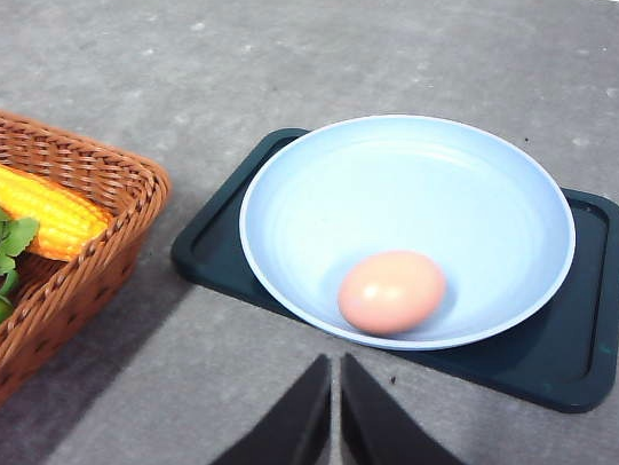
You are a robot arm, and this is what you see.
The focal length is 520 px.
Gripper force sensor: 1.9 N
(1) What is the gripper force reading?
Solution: 1.9 N
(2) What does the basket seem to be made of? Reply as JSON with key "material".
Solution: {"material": "wicker"}
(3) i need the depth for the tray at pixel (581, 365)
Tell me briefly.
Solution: About 26 centimeters from the camera.
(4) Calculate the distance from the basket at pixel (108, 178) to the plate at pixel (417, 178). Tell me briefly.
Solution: Best guess: 20 centimeters.
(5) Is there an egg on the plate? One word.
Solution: Yes
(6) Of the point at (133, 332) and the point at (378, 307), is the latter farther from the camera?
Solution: nope
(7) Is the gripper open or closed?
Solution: Closed, or nearly so
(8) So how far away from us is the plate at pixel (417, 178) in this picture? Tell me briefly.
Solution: 36 centimeters or so.
